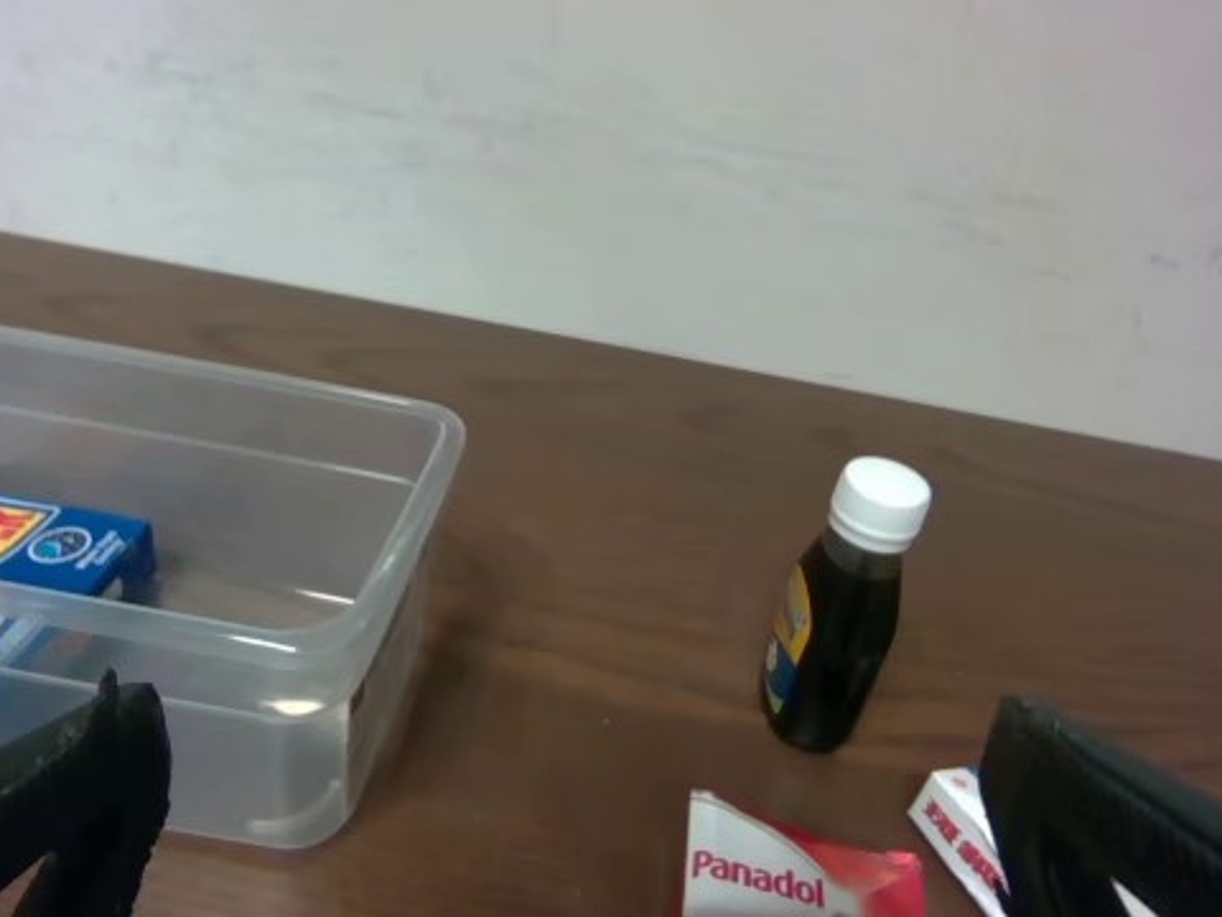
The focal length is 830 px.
The bottle near (838, 615) is how far from the camera?
approximately 28.7 cm

Teleop here, how wide is the white cap near (882, 495) so I can set the jaws?
approximately 2.9 cm

Q: distance between the white cap near (882, 495) and the red Panadol packet near (765, 869)?
approximately 12.0 cm

Say the depth of the white cap near (882, 495).
approximately 27.0 cm

Looking at the picture, what's the actual width of the bottle near (838, 615)?
approximately 4.0 cm

What is the depth value of the red Panadol packet near (765, 869)?
approximately 23.6 cm

